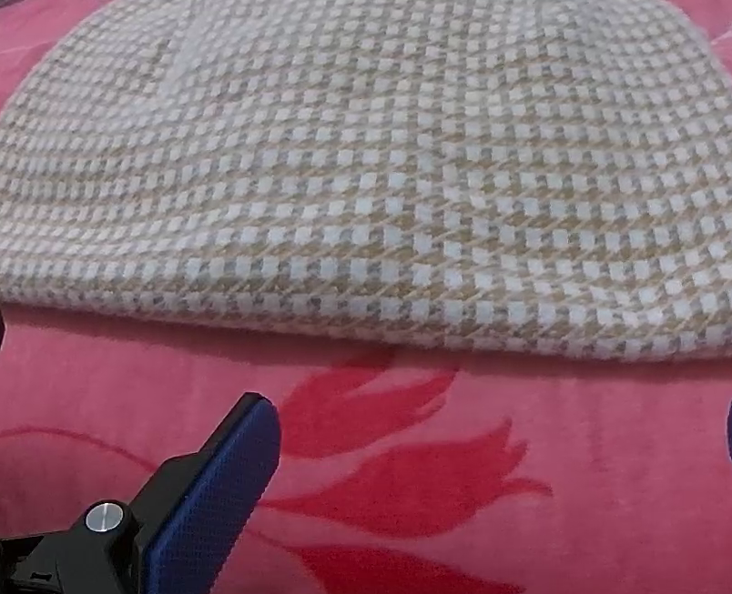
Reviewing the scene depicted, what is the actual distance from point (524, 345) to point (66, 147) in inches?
10.60

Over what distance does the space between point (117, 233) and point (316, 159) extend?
105 mm

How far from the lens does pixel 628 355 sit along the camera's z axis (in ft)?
0.64

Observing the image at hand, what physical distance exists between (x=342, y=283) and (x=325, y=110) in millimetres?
92

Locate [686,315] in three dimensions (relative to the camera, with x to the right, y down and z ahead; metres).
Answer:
(0.121, 0.009, 0.189)

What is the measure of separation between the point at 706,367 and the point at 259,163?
20.9cm

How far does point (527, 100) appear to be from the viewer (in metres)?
0.25

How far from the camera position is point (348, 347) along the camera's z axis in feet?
0.74

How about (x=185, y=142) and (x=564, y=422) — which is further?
(x=185, y=142)

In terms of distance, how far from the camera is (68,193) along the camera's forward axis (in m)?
0.28

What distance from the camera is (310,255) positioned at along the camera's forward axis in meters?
0.21

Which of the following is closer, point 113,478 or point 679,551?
point 679,551

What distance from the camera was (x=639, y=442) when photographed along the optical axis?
0.18m

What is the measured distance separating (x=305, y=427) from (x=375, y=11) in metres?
0.22

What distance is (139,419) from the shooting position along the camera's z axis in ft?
0.73

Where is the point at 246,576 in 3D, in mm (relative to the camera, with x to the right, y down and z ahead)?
(-52, 107, 196)

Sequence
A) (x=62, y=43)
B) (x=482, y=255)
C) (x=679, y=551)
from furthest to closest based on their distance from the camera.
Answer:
(x=62, y=43) > (x=482, y=255) > (x=679, y=551)

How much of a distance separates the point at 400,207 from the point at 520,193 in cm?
5.2

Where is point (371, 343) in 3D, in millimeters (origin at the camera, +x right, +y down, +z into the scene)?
(2, 19, 226)

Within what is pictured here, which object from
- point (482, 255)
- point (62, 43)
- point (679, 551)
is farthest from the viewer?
point (62, 43)

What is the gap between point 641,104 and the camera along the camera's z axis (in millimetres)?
245

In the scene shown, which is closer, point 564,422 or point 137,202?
point 564,422

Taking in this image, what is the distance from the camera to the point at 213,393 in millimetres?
223
